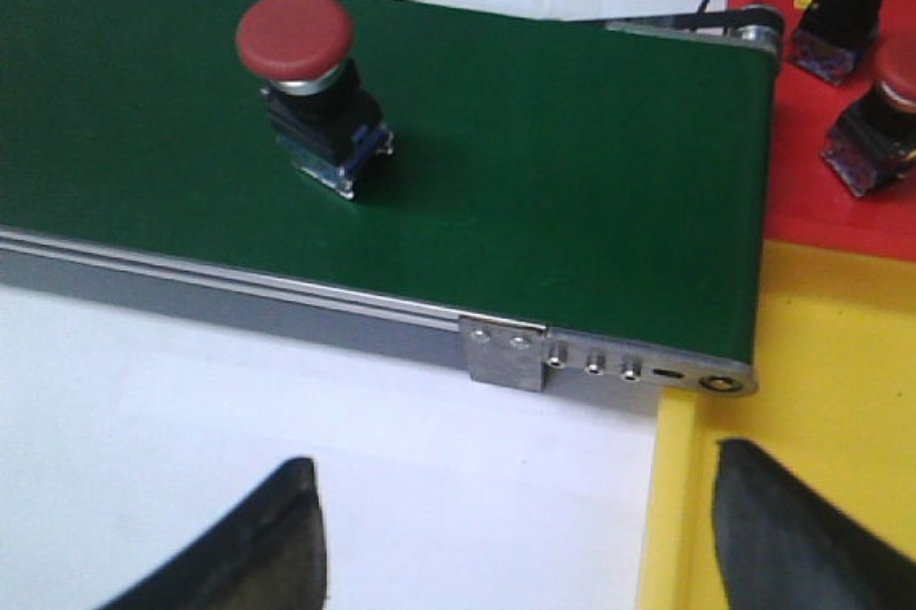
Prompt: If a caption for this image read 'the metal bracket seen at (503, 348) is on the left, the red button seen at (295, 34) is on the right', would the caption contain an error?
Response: yes

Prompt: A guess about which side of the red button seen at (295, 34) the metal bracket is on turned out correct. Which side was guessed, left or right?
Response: right

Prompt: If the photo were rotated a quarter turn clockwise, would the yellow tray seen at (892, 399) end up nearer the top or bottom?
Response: bottom

